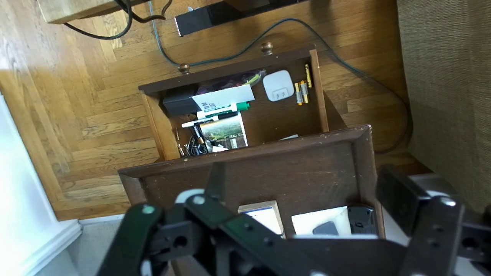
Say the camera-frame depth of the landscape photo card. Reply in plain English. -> 0.660 m.
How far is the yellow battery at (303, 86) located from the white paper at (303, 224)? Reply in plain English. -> About 0.287 m.
